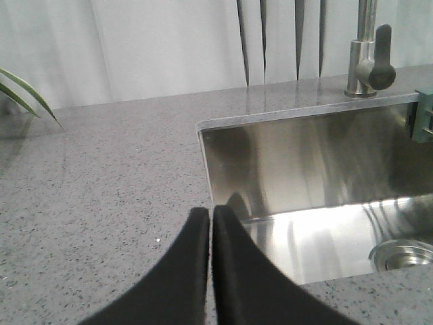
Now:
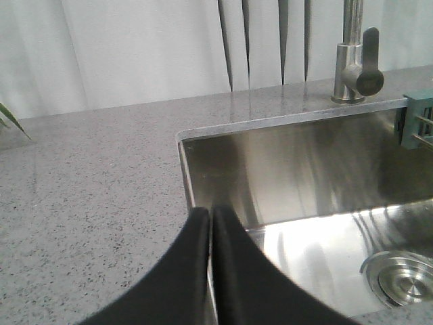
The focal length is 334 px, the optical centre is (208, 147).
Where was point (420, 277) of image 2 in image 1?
[426, 263]
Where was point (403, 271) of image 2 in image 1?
[410, 258]
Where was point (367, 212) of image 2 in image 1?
[377, 204]
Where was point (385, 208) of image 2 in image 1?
[396, 200]
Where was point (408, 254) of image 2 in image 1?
[416, 242]
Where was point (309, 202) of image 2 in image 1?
[320, 192]
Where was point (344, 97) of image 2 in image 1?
[356, 92]
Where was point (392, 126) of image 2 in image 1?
[403, 120]
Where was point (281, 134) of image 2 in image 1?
[295, 126]
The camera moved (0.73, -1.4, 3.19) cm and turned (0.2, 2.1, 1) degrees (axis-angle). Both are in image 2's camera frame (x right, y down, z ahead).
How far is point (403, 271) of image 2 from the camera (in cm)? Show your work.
Same point in image 1: (410, 258)
Lens distortion: small
With the camera's turn undone = (410, 258) rotated by (-0.2, -2.1, -1) degrees = (396, 254)
Parallax in y = 254 - 271 = -17 px
Pixels from centre = 254 - 147 = 107 px
Depth = (focal length * move down - pixels from centre * move ahead) / parallax = (334 * (-1.4) - 107 * 3.19) / (-17) = (-467.6 - 341.33) / (-17) = -808.93 / (-17) = 47.6 cm
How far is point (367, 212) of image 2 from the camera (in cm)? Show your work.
Same point in image 1: (377, 204)
Lens distortion: small
With the camera's turn undone = (377, 204) rotated by (-0.2, -2.1, -1) degrees = (363, 201)
Parallax in y = 201 - 212 = -11 px
Pixels from centre = 201 - 147 = 54 px
Depth = (focal length * move down - pixels from centre * move ahead) / parallax = (334 * (-1.4) - 54 * 3.19) / (-11) = (-467.6 - 172.26) / (-11) = -639.86 / (-11) = 58.2 cm
